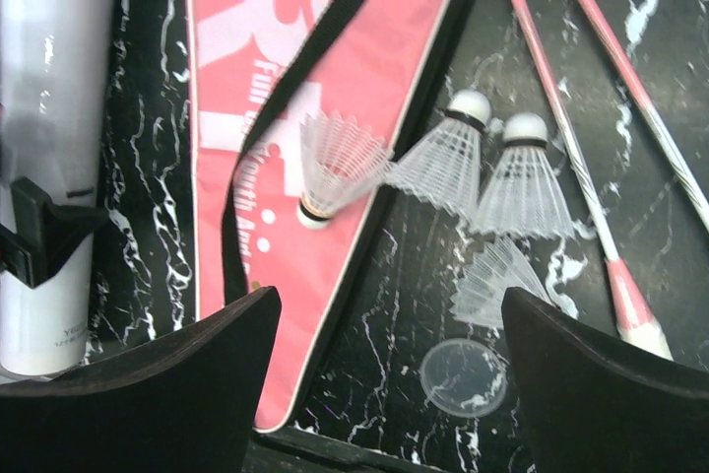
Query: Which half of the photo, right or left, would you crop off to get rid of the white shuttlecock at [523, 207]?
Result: right
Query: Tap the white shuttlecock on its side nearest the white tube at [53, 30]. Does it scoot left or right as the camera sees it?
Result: right
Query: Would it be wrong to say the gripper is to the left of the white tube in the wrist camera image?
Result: yes
